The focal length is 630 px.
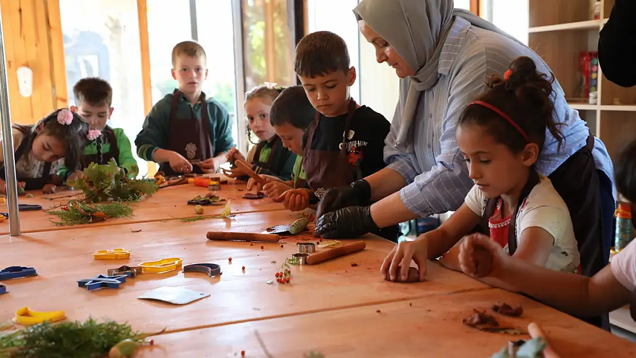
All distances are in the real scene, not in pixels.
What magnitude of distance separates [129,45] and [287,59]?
4.77ft

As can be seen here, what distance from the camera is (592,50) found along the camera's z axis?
3330mm

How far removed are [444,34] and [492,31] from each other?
15 cm

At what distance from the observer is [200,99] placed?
4.33 m

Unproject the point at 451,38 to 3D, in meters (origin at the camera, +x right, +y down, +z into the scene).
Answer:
(0.41, -0.43, 1.92)

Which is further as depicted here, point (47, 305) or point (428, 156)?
point (428, 156)

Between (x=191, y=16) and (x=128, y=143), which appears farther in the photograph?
(x=191, y=16)

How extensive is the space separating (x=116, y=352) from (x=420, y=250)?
2.38ft

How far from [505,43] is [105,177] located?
1762 millimetres

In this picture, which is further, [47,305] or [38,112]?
[38,112]

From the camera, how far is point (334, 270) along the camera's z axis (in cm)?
147

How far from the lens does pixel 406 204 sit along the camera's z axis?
1.84 metres

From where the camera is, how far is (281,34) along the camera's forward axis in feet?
18.3

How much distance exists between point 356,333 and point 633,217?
1826 millimetres

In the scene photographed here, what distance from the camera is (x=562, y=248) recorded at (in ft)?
4.76

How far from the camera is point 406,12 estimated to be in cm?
193

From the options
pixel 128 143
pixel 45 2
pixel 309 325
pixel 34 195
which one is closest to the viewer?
pixel 309 325

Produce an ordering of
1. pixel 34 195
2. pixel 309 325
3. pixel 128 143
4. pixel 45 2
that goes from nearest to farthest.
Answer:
pixel 309 325 → pixel 34 195 → pixel 128 143 → pixel 45 2

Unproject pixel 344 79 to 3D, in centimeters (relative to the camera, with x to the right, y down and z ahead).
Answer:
(10, -38, 241)

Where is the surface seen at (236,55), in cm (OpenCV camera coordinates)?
(-74, -113, 574)

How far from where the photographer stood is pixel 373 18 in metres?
1.96

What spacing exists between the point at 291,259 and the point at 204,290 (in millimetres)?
277

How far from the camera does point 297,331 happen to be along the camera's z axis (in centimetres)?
107
